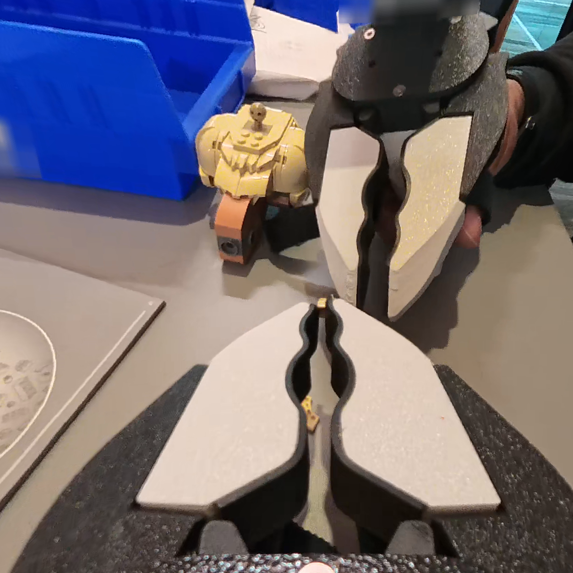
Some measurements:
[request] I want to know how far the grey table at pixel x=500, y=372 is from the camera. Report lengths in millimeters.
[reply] I'd estimate 199 mm.
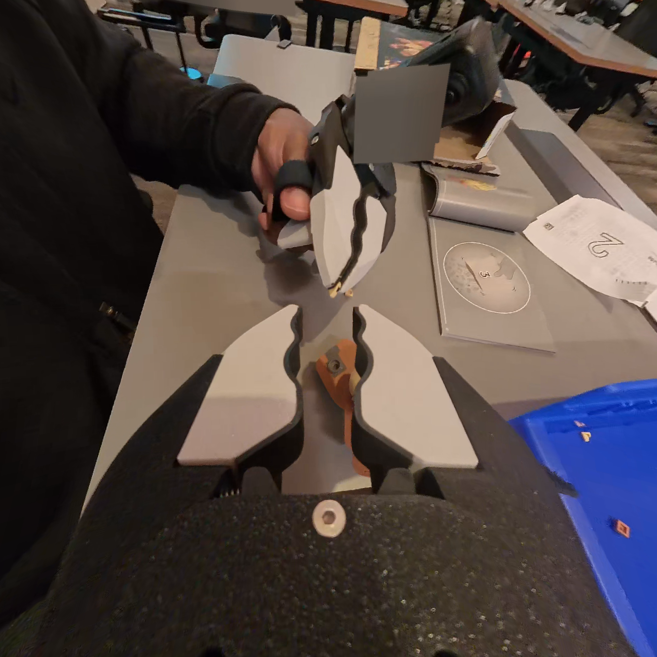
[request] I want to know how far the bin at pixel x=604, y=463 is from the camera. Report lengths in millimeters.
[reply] I'd estimate 236 mm.
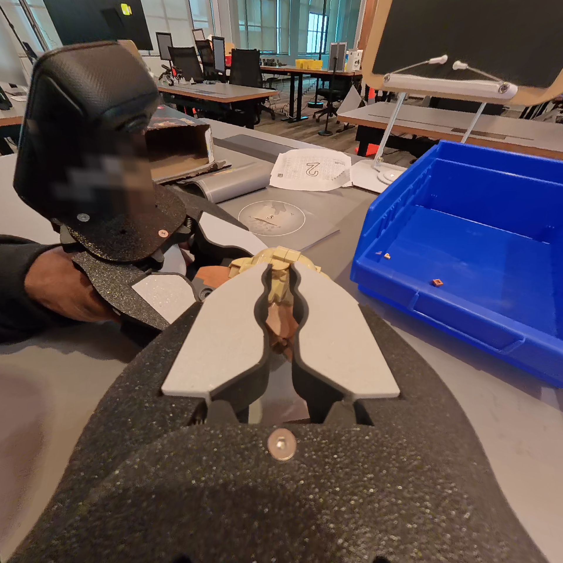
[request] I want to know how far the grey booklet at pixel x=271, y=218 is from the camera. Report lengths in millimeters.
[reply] I'd estimate 384 mm.
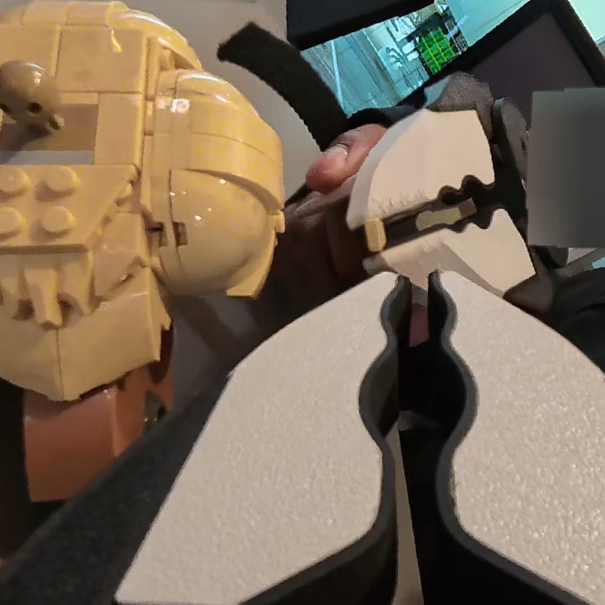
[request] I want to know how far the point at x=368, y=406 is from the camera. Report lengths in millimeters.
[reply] I'd estimate 91 mm.
